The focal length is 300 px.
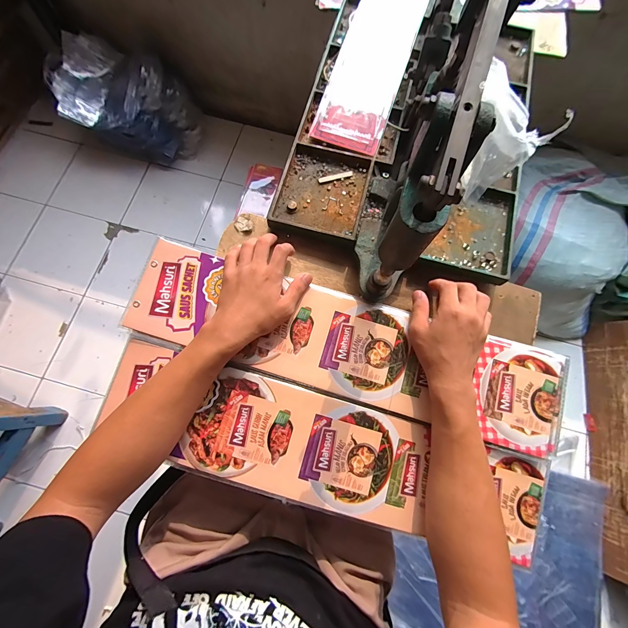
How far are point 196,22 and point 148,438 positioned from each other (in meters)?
1.48

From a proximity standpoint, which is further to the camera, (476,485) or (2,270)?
(2,270)

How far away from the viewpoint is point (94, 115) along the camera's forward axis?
128.8 cm

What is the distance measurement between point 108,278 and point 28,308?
324mm

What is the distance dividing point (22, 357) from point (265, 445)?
1318mm

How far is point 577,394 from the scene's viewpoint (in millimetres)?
1143

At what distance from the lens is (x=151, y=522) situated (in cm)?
46.3

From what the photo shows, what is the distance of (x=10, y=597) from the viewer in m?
0.23

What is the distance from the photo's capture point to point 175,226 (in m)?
1.35

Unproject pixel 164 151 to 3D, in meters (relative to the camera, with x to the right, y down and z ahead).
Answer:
(-0.651, -0.709, 1.309)

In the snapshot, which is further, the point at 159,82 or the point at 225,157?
the point at 225,157

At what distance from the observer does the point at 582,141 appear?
1087mm

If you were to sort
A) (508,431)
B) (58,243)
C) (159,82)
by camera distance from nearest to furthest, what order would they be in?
(508,431)
(159,82)
(58,243)

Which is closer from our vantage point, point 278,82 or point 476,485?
point 476,485

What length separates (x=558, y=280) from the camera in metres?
0.98

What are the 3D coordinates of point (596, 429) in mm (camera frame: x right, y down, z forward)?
(1022, 419, 1087)

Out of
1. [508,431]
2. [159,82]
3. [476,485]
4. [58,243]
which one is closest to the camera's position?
[476,485]

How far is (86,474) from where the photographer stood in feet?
0.99

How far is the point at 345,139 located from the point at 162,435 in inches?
19.55

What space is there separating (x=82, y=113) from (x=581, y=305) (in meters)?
2.08

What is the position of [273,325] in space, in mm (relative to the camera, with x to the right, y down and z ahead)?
(-52, 14, 381)

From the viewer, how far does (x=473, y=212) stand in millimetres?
467

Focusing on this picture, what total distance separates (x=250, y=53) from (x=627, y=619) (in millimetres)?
2349
